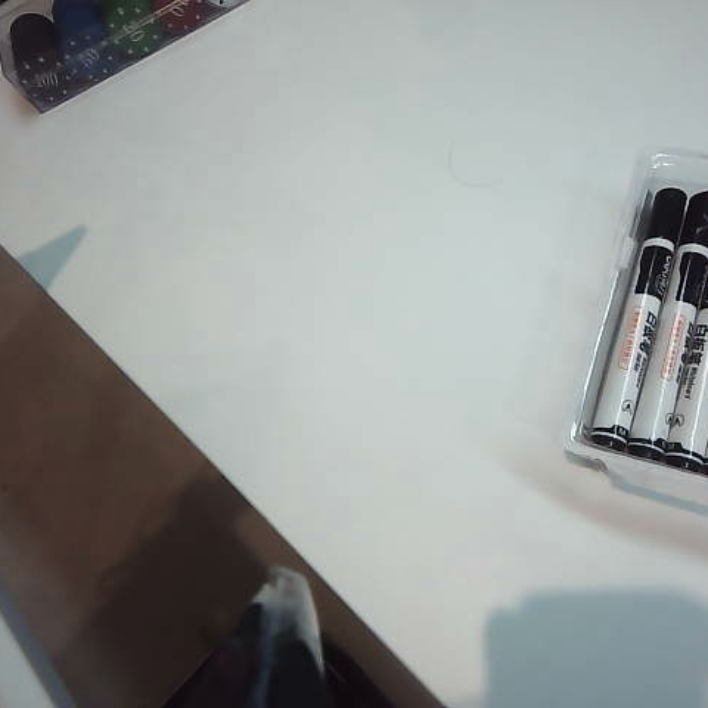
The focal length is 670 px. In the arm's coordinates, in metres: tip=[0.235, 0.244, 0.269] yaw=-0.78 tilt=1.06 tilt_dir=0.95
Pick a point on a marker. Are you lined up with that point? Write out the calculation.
Marker: pixel (626, 372)
Spot straight below the gripper: (463, 684)
Gap right in the image ~ 0.088 m
Gap up in the image ~ 0.132 m
Image right, in the arm's axes = (cos(yaw), sin(yaw)) = (cos(-0.78), sin(-0.78)) = (0.711, -0.703)
Image up, in the arm's axes = (-sin(yaw), cos(yaw)) = (0.703, 0.711)
Move = gap right * image right + gap up * image up = 0.088 * (0.711, -0.703) + 0.132 * (0.703, 0.711) = (0.155, 0.032) m
Target = tip + move = (0.235, 0.244) + (0.155, 0.032) = (0.390, 0.276) m
Distance to move = sqrt(0.155**2 + 0.032**2) = 0.158 m
Lined up (within 0.02 m)? 0.158 >= 0.02, so no
